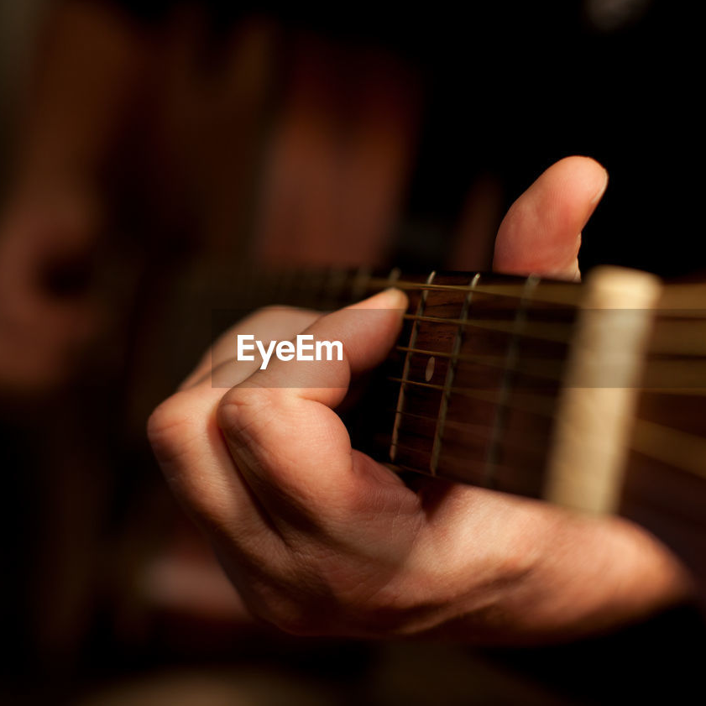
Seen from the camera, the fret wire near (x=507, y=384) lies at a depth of 16.8 centimetres.
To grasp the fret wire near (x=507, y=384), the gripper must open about 0.2 centimetres.
